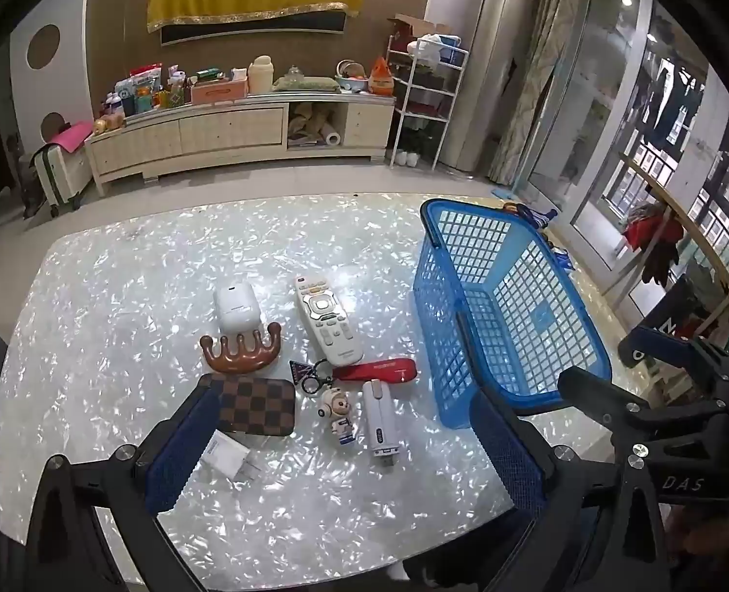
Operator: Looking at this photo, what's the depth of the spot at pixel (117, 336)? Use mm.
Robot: The camera is 290 mm from the spot at pixel (117, 336).
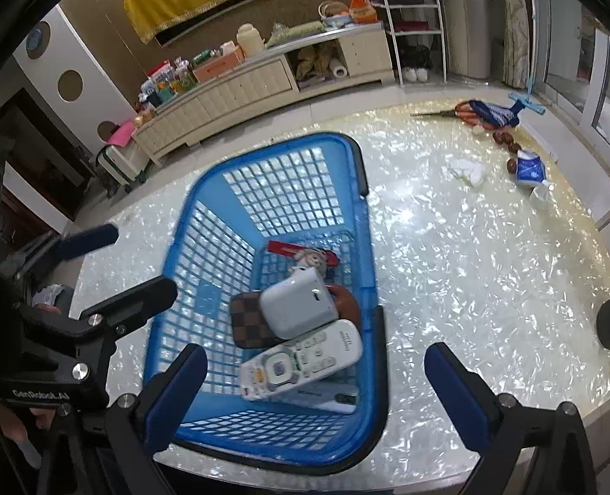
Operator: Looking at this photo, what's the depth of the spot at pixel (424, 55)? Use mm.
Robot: The camera is 1303 mm from the spot at pixel (424, 55).
